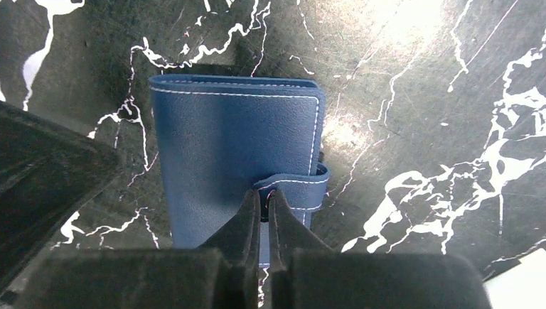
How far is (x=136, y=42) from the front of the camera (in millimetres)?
135

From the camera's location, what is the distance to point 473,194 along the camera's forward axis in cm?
17.1

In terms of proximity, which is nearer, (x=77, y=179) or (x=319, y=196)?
(x=77, y=179)

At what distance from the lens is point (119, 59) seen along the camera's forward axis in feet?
0.455

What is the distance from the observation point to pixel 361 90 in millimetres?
144

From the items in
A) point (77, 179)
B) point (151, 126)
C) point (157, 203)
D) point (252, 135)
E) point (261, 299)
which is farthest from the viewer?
point (157, 203)

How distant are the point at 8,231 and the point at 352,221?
156 mm

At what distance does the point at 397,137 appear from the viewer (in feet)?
0.508

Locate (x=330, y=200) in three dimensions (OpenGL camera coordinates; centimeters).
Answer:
(3.3, -2.6, -17.4)

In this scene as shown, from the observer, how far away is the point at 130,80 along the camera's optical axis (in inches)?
5.64

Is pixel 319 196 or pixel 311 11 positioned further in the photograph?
pixel 319 196

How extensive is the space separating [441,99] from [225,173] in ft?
0.352

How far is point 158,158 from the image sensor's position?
0.537ft

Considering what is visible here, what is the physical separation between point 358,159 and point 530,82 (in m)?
0.084

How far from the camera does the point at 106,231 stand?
189 millimetres

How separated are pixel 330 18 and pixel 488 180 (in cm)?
12.2

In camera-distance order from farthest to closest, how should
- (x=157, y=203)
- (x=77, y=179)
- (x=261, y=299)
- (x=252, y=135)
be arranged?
(x=157, y=203) → (x=252, y=135) → (x=77, y=179) → (x=261, y=299)

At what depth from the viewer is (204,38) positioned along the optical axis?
134mm

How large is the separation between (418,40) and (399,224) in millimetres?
104

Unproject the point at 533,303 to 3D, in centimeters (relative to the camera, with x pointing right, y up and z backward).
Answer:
(14.7, -8.4, -17.4)

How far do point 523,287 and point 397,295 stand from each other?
0.216 m

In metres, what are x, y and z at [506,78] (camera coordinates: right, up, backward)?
(0.106, 0.035, -0.140)

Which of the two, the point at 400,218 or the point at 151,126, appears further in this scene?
the point at 400,218
